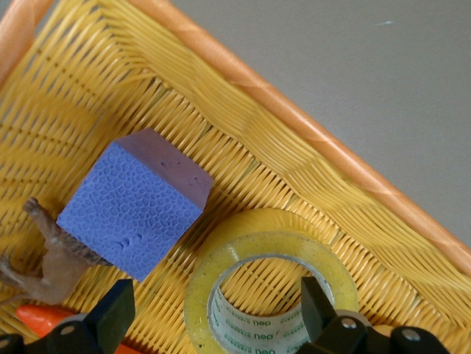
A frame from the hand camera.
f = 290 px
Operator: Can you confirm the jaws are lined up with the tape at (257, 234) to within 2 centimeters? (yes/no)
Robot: No.
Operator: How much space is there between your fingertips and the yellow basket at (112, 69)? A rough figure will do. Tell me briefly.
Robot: Estimated at 15 centimeters.
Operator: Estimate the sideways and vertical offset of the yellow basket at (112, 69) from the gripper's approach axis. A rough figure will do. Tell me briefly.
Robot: You'd move 7 centimeters left and 13 centimeters up.
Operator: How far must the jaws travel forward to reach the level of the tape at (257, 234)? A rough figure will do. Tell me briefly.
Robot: 1 centimeter.
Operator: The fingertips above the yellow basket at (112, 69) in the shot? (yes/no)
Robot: No.
